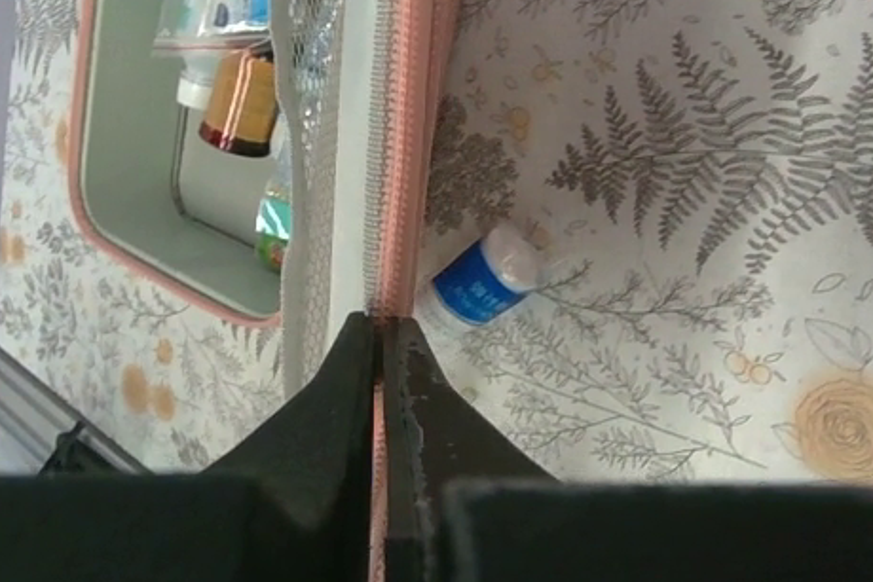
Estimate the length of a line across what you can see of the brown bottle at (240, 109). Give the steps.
True size ≈ 6.5 cm
Edges: (231, 151), (255, 46)
Size in the image = √((255 − 231)² + (151 − 46)²) = 108 px
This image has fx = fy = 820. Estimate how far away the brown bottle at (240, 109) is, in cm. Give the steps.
Depth = focal length × true size / size in the image = 820 × 6.5 / 108 = 49.4 cm
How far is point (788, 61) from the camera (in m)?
0.32
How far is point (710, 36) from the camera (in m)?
0.34
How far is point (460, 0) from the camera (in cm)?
42.3
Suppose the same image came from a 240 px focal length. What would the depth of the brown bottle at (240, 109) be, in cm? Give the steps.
Depth = focal length × true size / size in the image = 240 × 6.5 / 108 = 14.4 cm
